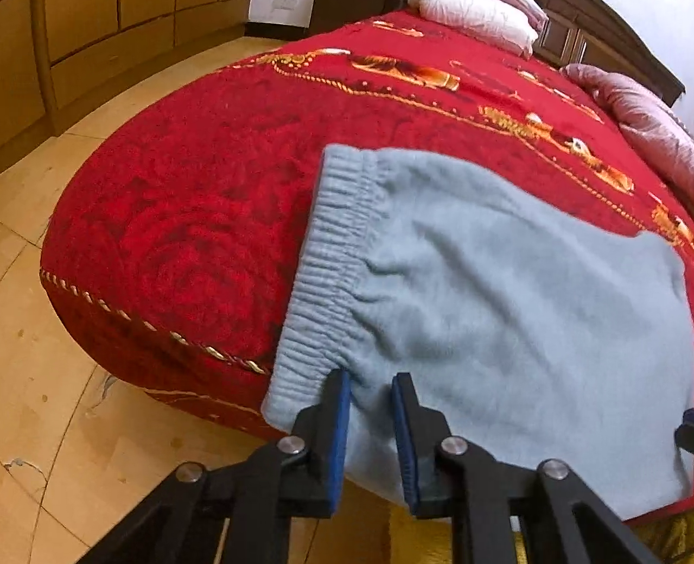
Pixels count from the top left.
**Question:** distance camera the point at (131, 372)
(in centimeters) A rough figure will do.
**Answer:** 21 centimeters.

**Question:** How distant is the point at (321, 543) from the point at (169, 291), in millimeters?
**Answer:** 501 millimeters.

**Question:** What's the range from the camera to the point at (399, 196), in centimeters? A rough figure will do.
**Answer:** 14 centimeters.

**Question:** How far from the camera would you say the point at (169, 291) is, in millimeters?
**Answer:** 133 millimeters.

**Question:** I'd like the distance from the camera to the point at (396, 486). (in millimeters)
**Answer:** 100 millimeters.

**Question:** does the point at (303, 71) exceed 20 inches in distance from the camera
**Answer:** No.

